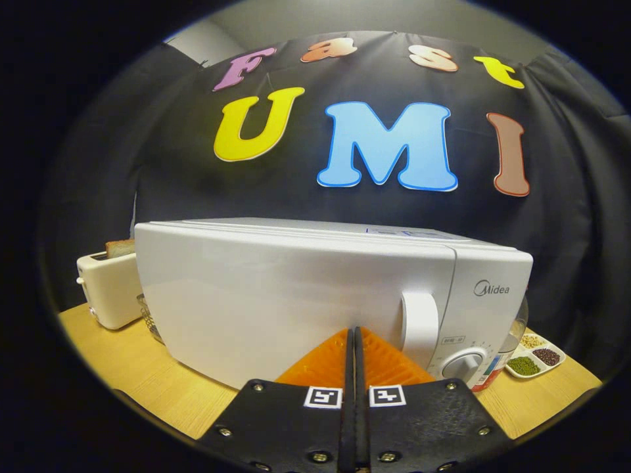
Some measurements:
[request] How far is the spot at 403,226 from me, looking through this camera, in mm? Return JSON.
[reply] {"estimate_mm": 457}
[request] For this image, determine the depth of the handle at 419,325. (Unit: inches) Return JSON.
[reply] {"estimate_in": 4.0}
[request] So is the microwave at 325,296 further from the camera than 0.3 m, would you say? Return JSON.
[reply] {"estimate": false}
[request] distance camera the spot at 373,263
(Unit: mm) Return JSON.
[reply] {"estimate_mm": 121}
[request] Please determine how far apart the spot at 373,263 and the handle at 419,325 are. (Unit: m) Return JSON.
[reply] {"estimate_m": 0.050}
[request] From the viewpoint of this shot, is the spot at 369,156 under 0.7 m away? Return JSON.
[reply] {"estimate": true}
